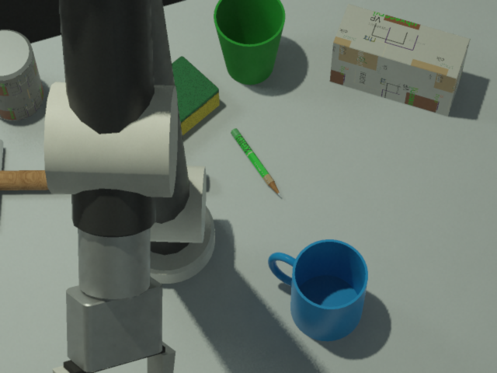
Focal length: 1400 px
* **depth of the box at x=397, y=59 (feet):** 5.7
* **the cup at x=249, y=30 camera distance (feet):** 6.1
* **camera range to the point at x=463, y=256 (feet):** 5.7
* **less depth (the point at x=85, y=336 vs the mug at x=324, y=285):** point at x=85, y=336
* **estimated depth of the pencil at x=255, y=160 (feet):** 5.9
* **camera range to the point at x=305, y=251 (feet):** 5.3
* **camera depth of the point at x=348, y=294 (feet):** 5.6
